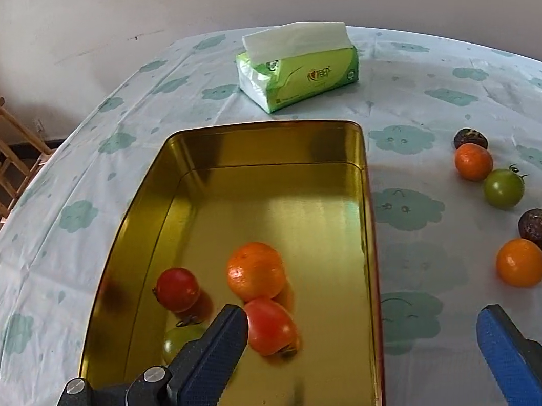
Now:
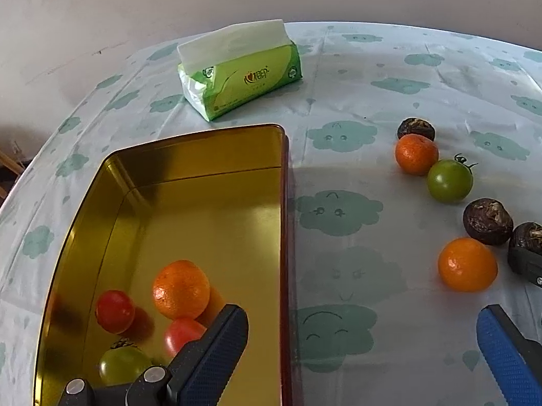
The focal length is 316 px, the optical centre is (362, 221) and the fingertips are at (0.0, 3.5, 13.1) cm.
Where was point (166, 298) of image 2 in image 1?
[246, 277]
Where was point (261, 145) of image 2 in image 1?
[336, 140]
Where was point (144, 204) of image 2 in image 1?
[201, 186]
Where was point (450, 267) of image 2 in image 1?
[508, 263]
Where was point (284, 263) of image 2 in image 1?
[375, 252]
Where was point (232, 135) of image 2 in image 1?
[306, 127]
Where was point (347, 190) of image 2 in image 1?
[412, 189]
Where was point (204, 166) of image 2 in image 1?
[273, 154]
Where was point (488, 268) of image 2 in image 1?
[539, 268]
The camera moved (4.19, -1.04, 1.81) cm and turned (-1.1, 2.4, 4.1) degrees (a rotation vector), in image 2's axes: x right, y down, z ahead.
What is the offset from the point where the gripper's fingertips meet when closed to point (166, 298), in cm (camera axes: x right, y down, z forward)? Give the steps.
In image 1: (246, 277)
Lens distortion: too large to triangulate
Depth ~ 16.0 cm
Right of the camera ~ -11.8 cm
Down from the camera ~ 4.6 cm
Offset = (right, down, depth) - fingertips = (-11.8, 4.6, 16.0) - (0.0, 3.5, 13.1) = (-11.8, 1.1, 2.9) cm
If I closed now, would that point be between the fingertips? no
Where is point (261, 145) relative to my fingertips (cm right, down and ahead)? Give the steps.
In image 1: (336, 140)
Lens distortion: too large to triangulate
Depth ~ 24.3 cm
Right of the camera ~ -8.2 cm
Down from the camera ~ -6.2 cm
Offset = (right, down, depth) - fingertips = (-8.2, -6.2, 24.3) - (0.0, 3.5, 13.1) = (-8.2, -9.7, 11.2) cm
If I closed now, would that point be between the fingertips? no
